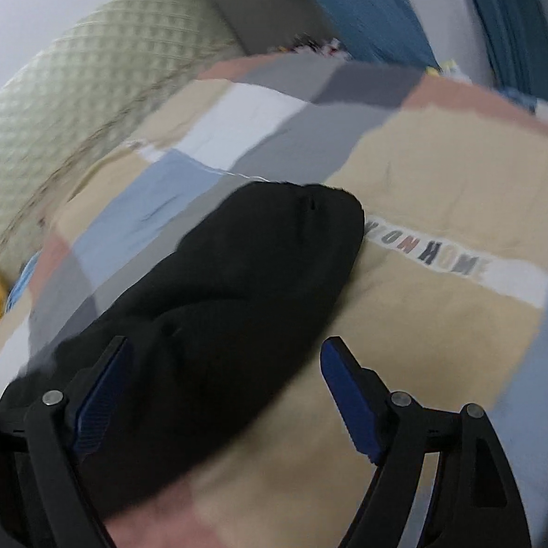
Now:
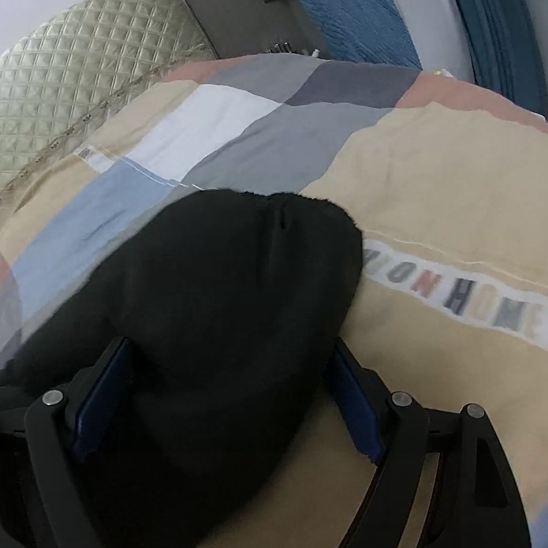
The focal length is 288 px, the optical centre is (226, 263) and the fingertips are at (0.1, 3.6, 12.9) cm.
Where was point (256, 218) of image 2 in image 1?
[295, 203]
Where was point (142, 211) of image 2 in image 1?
[197, 195]
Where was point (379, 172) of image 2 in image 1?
[384, 164]
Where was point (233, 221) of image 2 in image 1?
[280, 205]
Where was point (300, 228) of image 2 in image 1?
[324, 210]
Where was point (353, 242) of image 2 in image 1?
[358, 219]
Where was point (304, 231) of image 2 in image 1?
[327, 211]
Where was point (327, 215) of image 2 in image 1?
[342, 200]
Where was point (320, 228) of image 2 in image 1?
[337, 209]
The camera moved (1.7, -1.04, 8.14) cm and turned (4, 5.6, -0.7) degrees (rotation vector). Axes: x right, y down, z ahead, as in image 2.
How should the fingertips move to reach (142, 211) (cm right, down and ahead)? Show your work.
Match in image 1: (197, 195)
Lens distortion: small
Corrected for the turn = (197, 195) rotated by (-4, -5.6, 0.7) degrees = (170, 215)
Shift in x = 170 - 142 = 28 px
Pixels from centre = 170 - 226 = -56 px
Depth = (focal length · move right - pixels from centre · move ahead) / shift = (288 · 1.7 - (-56) · 8.14) / 28 = (489.6 - (-455.84)) / 28 = 945.44 / 28 = 33.8 cm
Right of the camera ≈ -10.3 cm
Down from the camera ≈ -6.5 cm
Offset = (right, down, depth) - fingertips = (-10.3, -6.5, 33.8) - (0.1, 3.6, 12.9) = (-10.4, -10.1, 20.9) cm
Between the fingers? no
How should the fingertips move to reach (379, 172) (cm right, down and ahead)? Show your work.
Match in image 1: (384, 164)
Lens distortion: too large to triangulate
Depth ≈ 19.9 cm
Right of the camera ≈ 12.3 cm
Down from the camera ≈ -7.4 cm
Offset = (right, down, depth) - fingertips = (12.3, -7.4, 19.9) - (0.1, 3.6, 12.9) = (12.2, -11.0, 7.0) cm
Between the fingers? no
